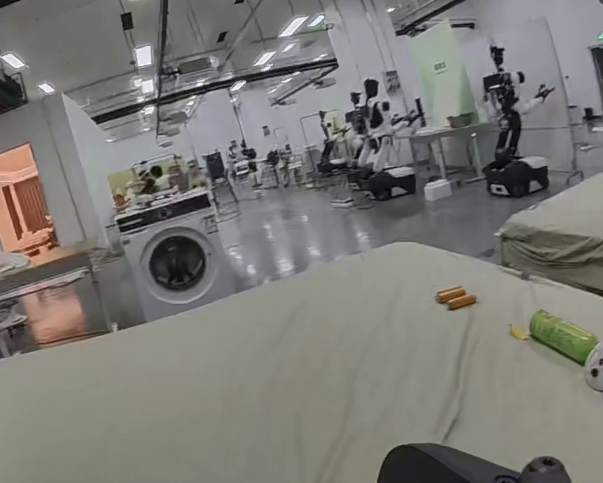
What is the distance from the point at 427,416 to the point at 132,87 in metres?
8.689

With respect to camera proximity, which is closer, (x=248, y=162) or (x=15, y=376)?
(x=15, y=376)

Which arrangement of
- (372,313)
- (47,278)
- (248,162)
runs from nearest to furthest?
(372,313), (47,278), (248,162)

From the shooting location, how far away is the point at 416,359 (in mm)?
754

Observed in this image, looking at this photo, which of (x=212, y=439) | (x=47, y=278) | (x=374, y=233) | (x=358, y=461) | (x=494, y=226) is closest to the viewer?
(x=358, y=461)

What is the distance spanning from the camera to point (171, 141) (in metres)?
7.731

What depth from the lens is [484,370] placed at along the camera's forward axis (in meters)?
0.668

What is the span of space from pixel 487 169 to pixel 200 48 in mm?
6566

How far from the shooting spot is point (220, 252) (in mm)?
2445

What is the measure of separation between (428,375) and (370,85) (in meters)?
5.119

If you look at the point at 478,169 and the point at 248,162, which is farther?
the point at 248,162

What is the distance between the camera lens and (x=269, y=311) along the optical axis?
110.9cm

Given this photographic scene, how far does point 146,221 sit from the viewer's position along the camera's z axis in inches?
87.86

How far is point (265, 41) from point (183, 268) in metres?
7.307

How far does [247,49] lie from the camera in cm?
816.2

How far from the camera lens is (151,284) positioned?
229.9cm

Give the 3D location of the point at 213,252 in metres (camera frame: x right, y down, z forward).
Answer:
(-0.537, 0.065, 2.426)

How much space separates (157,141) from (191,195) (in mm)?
6030

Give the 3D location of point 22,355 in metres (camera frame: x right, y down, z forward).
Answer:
(-0.885, 0.384, 1.029)

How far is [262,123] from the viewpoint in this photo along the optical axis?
26.757 feet

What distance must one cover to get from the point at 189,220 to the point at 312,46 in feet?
24.363

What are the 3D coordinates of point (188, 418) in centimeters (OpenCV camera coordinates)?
(-19.3, 33.0, 67.0)

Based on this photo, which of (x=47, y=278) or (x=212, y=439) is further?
(x=47, y=278)
